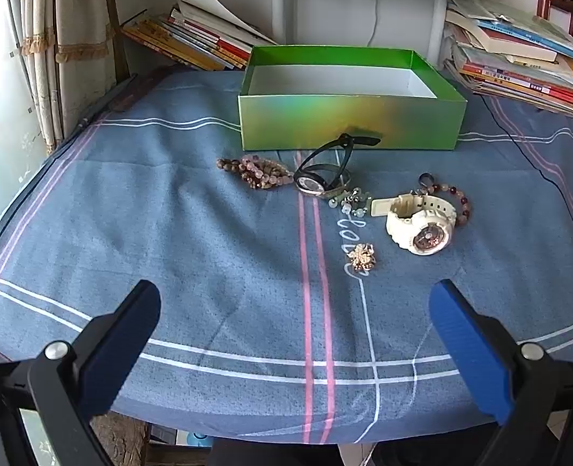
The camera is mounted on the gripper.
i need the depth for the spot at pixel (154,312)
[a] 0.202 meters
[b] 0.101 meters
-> [b] 0.101 meters
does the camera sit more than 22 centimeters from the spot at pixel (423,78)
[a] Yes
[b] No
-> [a] Yes
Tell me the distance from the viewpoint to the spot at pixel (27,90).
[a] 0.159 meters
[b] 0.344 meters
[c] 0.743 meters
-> [b] 0.344 meters
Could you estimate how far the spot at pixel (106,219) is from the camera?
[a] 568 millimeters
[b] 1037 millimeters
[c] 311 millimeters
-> [c] 311 millimeters
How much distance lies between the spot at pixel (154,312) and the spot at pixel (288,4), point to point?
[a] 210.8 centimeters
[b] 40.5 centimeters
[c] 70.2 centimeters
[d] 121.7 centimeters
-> [c] 70.2 centimeters
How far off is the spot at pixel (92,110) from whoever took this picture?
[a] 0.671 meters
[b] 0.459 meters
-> [b] 0.459 meters
